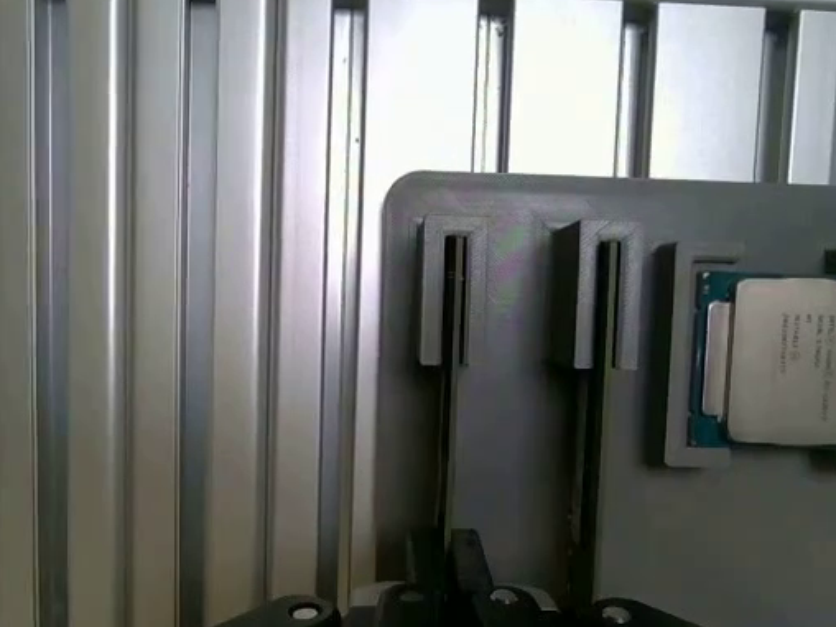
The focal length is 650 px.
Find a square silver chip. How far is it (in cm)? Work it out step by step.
Position in the image: (803, 331)
Opposite edges: (799, 445), (808, 278)
Apparent span = √((808 − 799)² + (445 − 278)²) = 167 px
True span ≈ 4.3 cm
Distance = focal length × true span ÷ apparent span = 650 × 4.3 ÷ 167 = 16.7 cm
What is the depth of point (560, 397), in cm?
17.5
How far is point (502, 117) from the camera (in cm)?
17.9
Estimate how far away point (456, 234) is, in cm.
15.1
